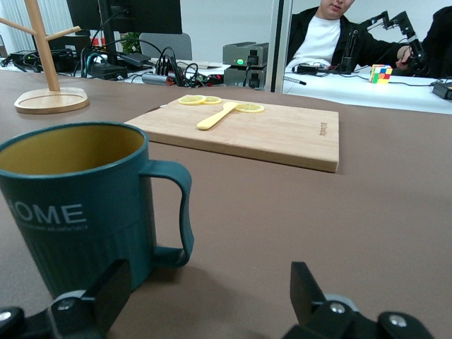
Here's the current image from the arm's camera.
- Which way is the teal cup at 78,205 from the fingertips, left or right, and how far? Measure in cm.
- Left: 6.3 centimeters.
